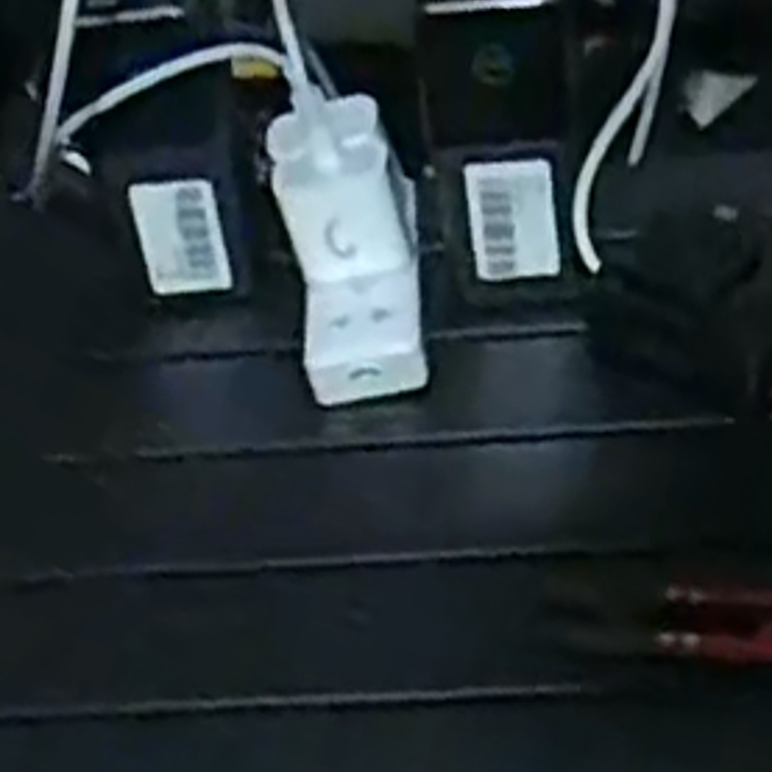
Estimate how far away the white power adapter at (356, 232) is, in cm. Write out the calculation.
Opposite edges: (322, 98), (376, 400)
Physical size ≈ 11.3 cm
Size in the image = √((376 − 322)² + (400 − 98)²) = 307 px
Focal length ≈ 1700 px
Depth = focal length × physical size ÷ size in the image = 1700 × 11.3 ÷ 307 = 62.6 cm
